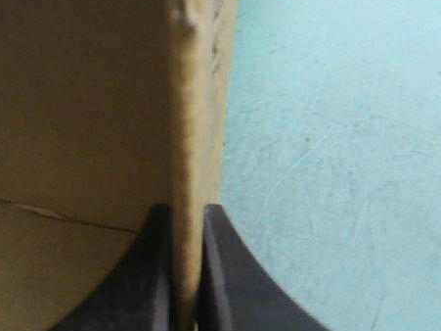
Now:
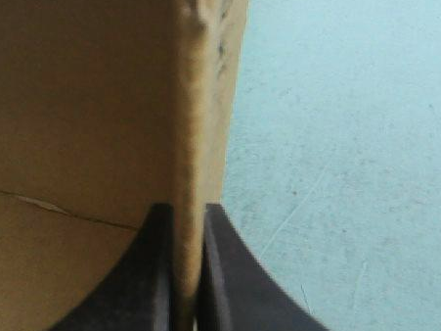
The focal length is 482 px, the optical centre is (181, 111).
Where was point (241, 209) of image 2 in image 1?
[257, 150]
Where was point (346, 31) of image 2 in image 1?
[365, 4]
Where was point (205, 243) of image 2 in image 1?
on the gripper
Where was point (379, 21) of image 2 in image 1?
out of view
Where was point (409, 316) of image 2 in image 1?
[404, 245]
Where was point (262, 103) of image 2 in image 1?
[282, 63]
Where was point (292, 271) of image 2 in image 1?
[301, 202]
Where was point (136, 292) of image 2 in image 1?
on the gripper
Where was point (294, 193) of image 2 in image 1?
[307, 139]
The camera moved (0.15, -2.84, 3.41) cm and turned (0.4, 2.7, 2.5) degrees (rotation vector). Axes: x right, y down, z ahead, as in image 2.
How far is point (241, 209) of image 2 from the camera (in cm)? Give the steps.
In image 1: (257, 150)
Lens distortion: small
Without the rotation = (257, 150) rotated by (-0.4, -2.7, -2.5) degrees = (236, 150)
Shift in y = 150 - 209 = -59 px
Pixels from centre = 150 - 111 = 39 px
Depth = (focal length × move down - pixels from centre × move ahead) / shift = (482 × (-2.84) - 39 × 3.41) / (-59) = (-1368.88 - 132.99) / (-59) = -1501.87 / (-59) = 25.5 cm
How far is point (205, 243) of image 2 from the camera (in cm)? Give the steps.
In image 1: it moves with the camera, so can't triangulate
Estimated depth ≈ 9.8 cm
